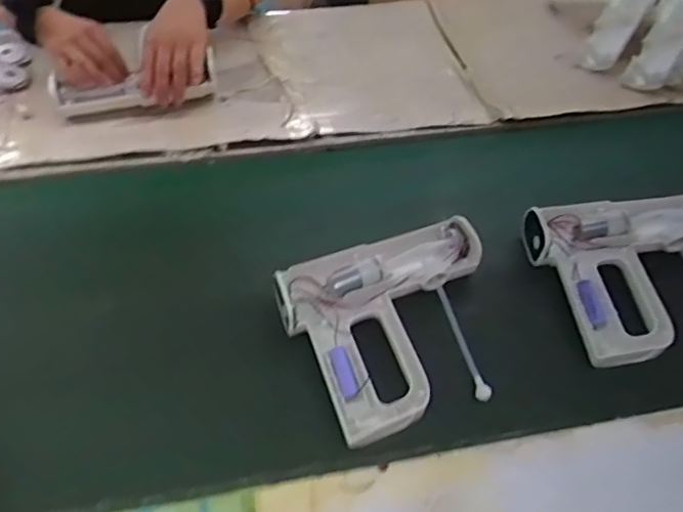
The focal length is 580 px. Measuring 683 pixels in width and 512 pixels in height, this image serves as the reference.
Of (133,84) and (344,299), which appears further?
(133,84)

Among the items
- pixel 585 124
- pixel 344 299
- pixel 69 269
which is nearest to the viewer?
pixel 344 299

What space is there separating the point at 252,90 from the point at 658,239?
552mm

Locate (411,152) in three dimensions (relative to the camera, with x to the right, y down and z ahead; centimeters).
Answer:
(9.2, -13.8, 77.0)

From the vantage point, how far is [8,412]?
685 mm

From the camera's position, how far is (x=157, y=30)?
2.453 ft

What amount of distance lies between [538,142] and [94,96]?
1.991ft

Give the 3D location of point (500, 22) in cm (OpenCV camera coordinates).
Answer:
(26.0, -38.4, 95.1)

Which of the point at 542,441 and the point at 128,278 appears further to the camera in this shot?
the point at 128,278

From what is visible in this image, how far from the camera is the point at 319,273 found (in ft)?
1.930

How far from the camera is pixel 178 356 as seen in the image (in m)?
0.732

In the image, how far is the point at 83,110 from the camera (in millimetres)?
779

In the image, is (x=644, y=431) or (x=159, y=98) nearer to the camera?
(x=644, y=431)

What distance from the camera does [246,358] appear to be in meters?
0.728

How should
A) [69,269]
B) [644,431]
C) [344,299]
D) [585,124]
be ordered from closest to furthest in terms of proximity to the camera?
[644,431] → [344,299] → [69,269] → [585,124]

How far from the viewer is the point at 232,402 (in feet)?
2.421

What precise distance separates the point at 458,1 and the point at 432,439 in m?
0.719

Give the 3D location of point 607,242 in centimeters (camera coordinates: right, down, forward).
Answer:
(28.3, -1.5, 61.8)

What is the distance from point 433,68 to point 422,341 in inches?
19.09

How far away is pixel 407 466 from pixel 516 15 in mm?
774

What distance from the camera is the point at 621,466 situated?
0.468 m

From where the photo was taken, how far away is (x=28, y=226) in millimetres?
681

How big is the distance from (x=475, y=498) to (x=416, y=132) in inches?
18.37
